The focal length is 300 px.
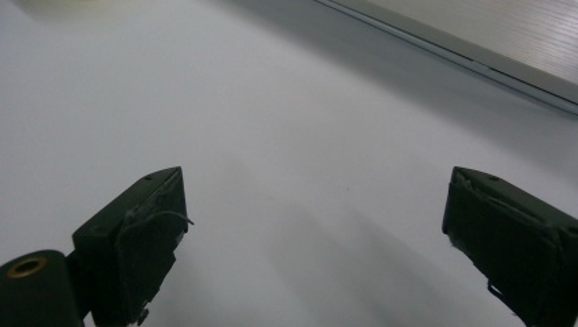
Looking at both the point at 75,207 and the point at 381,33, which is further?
the point at 381,33

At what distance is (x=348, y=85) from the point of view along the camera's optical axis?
178 mm

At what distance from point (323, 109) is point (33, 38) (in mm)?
232

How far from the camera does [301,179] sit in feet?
0.49

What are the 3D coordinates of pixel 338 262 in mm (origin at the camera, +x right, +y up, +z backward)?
(22, -43, -127)

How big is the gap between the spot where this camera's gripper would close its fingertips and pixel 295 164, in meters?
0.04

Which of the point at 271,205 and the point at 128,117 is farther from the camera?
the point at 128,117

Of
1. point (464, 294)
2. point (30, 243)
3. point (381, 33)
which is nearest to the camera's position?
point (464, 294)

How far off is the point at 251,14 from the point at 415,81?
0.13m

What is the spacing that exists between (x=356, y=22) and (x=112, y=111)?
172 millimetres

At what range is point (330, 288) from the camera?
0.12 metres

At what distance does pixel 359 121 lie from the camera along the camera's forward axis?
16.4 centimetres

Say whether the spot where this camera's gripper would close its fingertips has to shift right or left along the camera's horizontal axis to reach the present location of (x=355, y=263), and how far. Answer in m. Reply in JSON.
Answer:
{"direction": "right", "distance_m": 0.020}

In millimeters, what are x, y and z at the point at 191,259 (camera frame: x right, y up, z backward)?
(-43, -43, -132)

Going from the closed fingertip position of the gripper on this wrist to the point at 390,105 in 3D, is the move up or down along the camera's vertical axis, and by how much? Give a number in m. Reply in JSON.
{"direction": "up", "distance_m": 0.039}

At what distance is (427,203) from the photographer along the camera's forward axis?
13.7cm

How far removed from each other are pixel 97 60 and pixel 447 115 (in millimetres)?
232

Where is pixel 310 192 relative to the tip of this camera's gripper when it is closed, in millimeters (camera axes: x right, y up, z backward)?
(2, -8, -32)

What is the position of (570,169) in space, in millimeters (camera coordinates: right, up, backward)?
(134, -3, -140)

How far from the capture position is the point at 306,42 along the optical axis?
201mm

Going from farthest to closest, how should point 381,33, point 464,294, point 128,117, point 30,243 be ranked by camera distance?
point 381,33 → point 128,117 → point 30,243 → point 464,294

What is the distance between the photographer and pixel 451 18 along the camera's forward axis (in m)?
0.18

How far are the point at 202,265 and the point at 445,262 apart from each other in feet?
0.34

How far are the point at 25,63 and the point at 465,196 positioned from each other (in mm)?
284

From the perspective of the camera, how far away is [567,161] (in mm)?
142

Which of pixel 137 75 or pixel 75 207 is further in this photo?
pixel 137 75

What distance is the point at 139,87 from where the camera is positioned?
0.626 feet
